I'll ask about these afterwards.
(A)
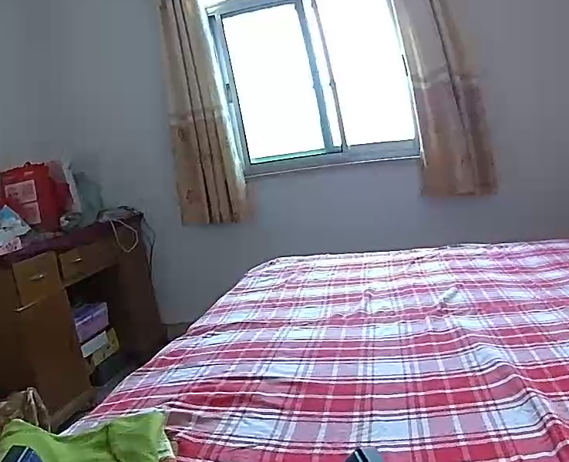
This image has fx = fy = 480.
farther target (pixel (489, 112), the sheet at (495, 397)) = Pixel (489, 112)
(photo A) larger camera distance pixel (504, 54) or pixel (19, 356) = Pixel (504, 54)
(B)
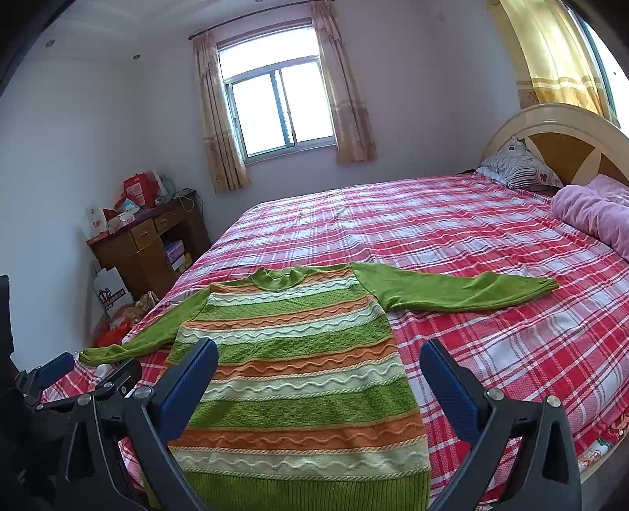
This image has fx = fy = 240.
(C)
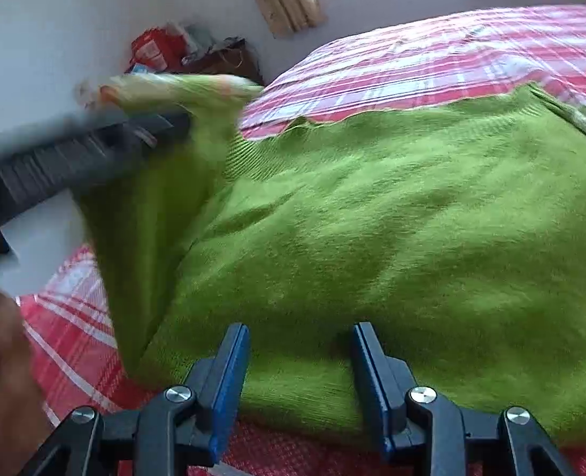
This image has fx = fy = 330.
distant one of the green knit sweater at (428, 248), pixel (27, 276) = Pixel (27, 276)
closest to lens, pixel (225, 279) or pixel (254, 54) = Pixel (225, 279)
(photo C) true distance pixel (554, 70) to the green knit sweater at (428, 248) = 1 foot
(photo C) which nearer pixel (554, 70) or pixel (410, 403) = Pixel (410, 403)
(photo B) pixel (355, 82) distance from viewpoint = 6 feet
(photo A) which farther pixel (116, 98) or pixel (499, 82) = Pixel (116, 98)
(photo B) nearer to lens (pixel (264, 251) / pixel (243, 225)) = Pixel (264, 251)
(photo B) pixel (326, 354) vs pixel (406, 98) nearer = Pixel (326, 354)
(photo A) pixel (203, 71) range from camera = 8 feet
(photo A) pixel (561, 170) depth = 7 feet
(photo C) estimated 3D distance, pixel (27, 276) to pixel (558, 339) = 7 feet
